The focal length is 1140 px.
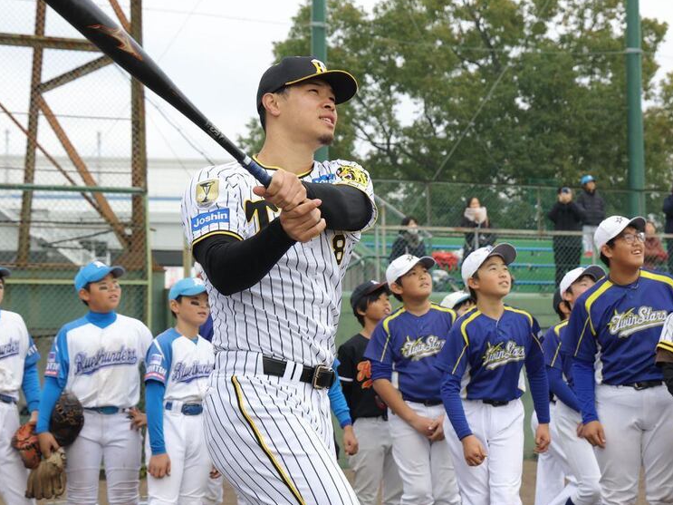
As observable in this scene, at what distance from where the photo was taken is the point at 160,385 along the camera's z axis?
24.4 feet

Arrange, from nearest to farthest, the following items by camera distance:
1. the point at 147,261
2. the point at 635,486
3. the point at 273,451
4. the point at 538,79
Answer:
the point at 273,451, the point at 635,486, the point at 147,261, the point at 538,79

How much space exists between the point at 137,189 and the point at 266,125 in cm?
888

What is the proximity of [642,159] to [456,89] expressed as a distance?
34.0 ft

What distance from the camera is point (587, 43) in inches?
1079

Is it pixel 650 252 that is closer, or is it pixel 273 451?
pixel 273 451

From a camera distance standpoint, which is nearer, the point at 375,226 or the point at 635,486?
the point at 635,486

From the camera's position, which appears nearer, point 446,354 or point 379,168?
point 446,354

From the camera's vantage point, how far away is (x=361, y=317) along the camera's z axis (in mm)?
9281

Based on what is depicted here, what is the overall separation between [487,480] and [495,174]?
2003 centimetres

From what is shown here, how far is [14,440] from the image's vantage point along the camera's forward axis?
755 centimetres

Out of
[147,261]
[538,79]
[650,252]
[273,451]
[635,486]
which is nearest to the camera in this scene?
[273,451]

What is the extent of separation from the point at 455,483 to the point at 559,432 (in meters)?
0.91

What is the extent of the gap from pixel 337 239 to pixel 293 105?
484 millimetres

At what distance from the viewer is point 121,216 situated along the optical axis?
1268cm

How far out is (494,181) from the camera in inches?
1055

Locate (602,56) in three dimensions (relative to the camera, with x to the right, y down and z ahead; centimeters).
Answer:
(638, -469, 2706)

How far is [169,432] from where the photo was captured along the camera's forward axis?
7.51m

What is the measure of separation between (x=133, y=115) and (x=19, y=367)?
529 cm

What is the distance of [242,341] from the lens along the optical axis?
3576 millimetres

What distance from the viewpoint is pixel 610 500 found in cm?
670

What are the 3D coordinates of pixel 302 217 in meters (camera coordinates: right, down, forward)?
(-0.10, -0.10, 3.14)

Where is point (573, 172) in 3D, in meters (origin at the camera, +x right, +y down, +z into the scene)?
(5.56, -1.87, 26.50)
